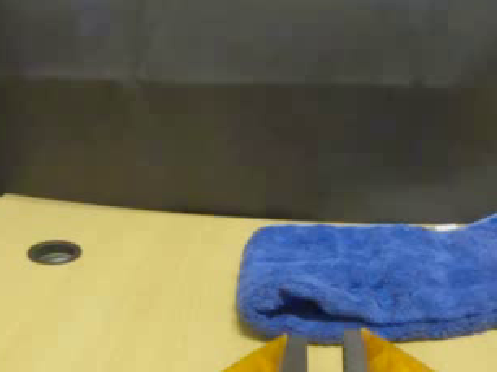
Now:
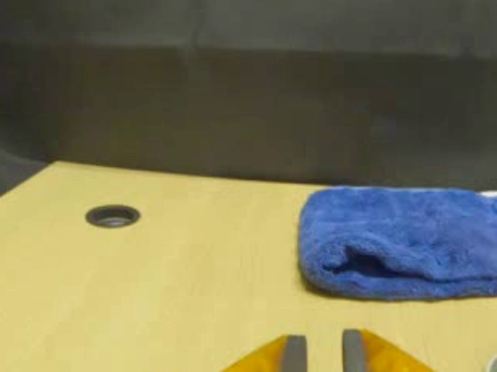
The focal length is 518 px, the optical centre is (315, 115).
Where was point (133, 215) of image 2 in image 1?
[75, 251]
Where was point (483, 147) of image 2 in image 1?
[435, 179]
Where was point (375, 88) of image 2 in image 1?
[322, 119]
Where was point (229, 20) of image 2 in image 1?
[170, 50]
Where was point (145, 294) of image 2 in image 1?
[76, 337]
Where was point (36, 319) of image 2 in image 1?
out of view
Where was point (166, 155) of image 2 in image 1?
[112, 188]
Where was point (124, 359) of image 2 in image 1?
out of view
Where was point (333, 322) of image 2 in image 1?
hidden
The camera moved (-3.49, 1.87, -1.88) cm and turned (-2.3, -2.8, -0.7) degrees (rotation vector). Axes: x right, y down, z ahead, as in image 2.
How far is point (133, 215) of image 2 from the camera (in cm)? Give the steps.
In image 1: (75, 251)
Lens distortion: too large to triangulate
Depth ≈ 52.3 cm
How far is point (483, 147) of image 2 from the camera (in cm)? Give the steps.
In image 1: (435, 179)
Lens distortion: too large to triangulate
Depth ≈ 65.8 cm
